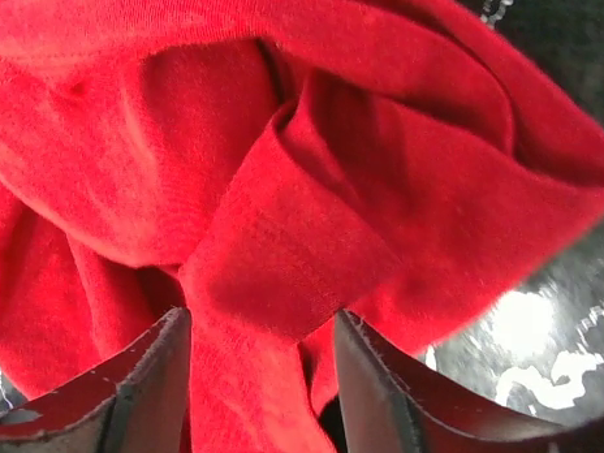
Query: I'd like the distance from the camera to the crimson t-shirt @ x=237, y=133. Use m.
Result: 0.149
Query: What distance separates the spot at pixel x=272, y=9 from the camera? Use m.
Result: 0.115
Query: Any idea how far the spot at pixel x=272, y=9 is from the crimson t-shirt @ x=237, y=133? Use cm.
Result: 4.1
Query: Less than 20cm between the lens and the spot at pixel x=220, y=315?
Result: Yes.
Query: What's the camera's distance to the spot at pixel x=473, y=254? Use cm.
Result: 13.9
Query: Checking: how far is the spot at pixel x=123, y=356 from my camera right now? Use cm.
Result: 10.2
